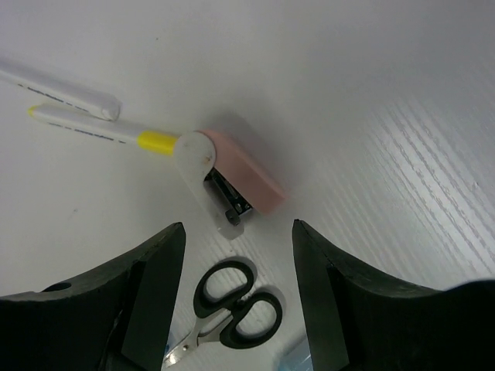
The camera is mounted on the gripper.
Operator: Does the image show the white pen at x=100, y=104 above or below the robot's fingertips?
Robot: Above.
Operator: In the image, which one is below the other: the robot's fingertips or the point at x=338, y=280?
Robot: The point at x=338, y=280.
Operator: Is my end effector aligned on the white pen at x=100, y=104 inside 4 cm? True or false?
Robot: False.
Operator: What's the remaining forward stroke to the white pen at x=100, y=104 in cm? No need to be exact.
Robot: Approximately 10 cm.
